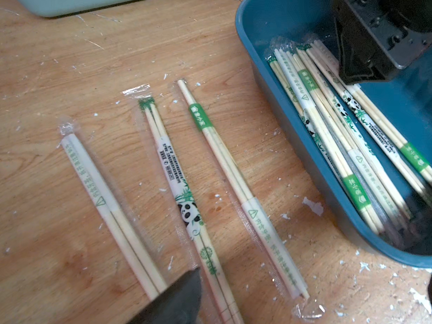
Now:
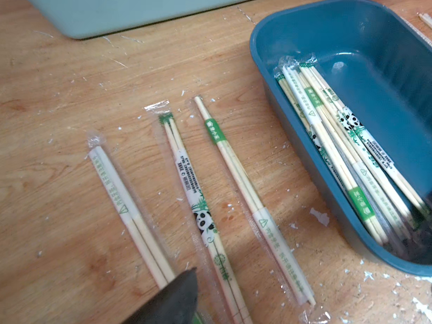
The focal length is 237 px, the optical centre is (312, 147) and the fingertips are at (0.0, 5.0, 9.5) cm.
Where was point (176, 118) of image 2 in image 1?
[158, 103]
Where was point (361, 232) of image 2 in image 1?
[356, 221]
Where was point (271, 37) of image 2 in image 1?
[258, 15]
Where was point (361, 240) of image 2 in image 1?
[357, 230]
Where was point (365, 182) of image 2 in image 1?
[361, 170]
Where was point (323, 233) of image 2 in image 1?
[316, 224]
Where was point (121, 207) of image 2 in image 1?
[98, 199]
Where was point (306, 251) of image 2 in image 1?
[299, 242]
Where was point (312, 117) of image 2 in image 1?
[305, 102]
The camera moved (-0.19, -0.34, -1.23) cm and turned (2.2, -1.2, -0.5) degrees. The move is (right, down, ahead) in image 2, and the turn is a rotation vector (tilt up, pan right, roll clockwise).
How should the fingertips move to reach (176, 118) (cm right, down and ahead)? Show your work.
Same point in image 1: (158, 103)
Lens distortion: small
Corrected for the turn = (158, 103) rotated by (-2.2, 1.2, 0.5) degrees = (166, 112)
Parallax in x = 166 − 176 = -10 px
Pixels from centre = 166 − 312 = -146 px
Depth = (focal length × move right − pixels from centre × move ahead) / parallax = (237 × (-0.19) − (-146) × (-1.23)) / (-10) = (-45.03 − 179.58) / (-10) = -224.61 / (-10) = 22.5 cm
Right of the camera ≈ -13.0 cm
Down from the camera ≈ -2.6 cm
From the fingertips = (right, down, depth) − fingertips = (-13.0, -2.6, 22.5) − (0.0, 5.0, 9.5) = (-13.0, -7.6, 13.0) cm
Is that point where the fingertips would close? no
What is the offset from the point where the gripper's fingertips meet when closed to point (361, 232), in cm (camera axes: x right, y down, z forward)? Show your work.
Same point in image 1: (356, 221)
Lens distortion: small
Corrected for the turn = (356, 221) rotated by (-2.2, 1.2, 0.5) degrees = (361, 232)
Parallax in x = 361 − 361 = 0 px, too small to triangulate
Depth by eye ≈ 14.1 cm
Right of the camera ≈ 2.9 cm
Down from the camera ≈ 4.7 cm
From the fingertips = (right, down, depth) − fingertips = (2.9, 4.7, 14.1) − (0.0, 5.0, 9.5) = (2.9, -0.3, 4.6) cm
Is that point where the fingertips would close? no
